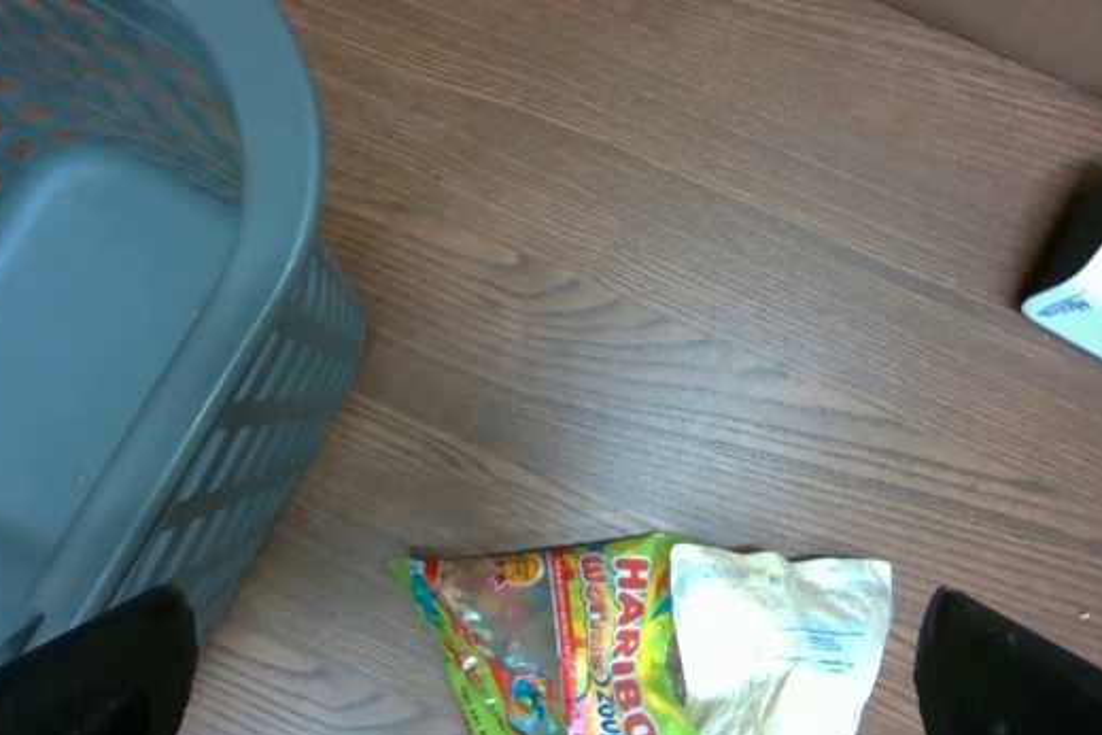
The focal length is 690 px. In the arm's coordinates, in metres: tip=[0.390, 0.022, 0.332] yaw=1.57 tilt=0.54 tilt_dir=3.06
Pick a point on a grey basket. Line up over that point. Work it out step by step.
Grey basket: at (113, 317)
Spot straight below the gripper: (522, 481)
Offset right in the picture ≈ -0.260 m
Offset up in the picture ≈ 0.100 m
Picture right, in the arm's axes = (cos(yaw), sin(yaw)) = (cos(1.57), sin(1.57)) = (0.001, 1.000)
Picture up, in the arm's axes = (-sin(yaw), cos(yaw)) = (-1.000, 0.001)
Move = offset right · picture right + offset up · picture up = -0.260 · (0.001, 1.000) + 0.100 · (-1.000, 0.001) = (-0.100, -0.260) m
Goal = tip + move = (0.390, 0.022) + (-0.100, -0.260) = (0.290, -0.238) m
Length of the move = √((-0.100)² + (-0.260)²) = 0.279 m
Lined up before moving (within 0.02 m)? 0.279 ≥ 0.02, so no
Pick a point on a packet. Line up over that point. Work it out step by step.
Packet: at (548, 619)
Spot straight below the gripper: (522, 481)
Offset right in the picture ≈ 0.016 m
Offset up in the picture ≈ -0.074 m
Picture right, in the arm's axes = (cos(yaw), sin(yaw)) = (cos(1.57), sin(1.57)) = (0.001, 1.000)
Picture up, in the arm's axes = (-sin(yaw), cos(yaw)) = (-1.000, 0.001)
Move = offset right · picture right + offset up · picture up = 0.016 · (0.001, 1.000) + (-0.074) · (-1.000, 0.001) = (0.074, 0.016) m
Goal = tip + move = (0.390, 0.022) + (0.074, 0.016) = (0.464, 0.038) m
Length of the move = √(0.074² + 0.016²) = 0.076 m
Lined up before moving (within 0.02 m)? 0.076 ≥ 0.02, so no
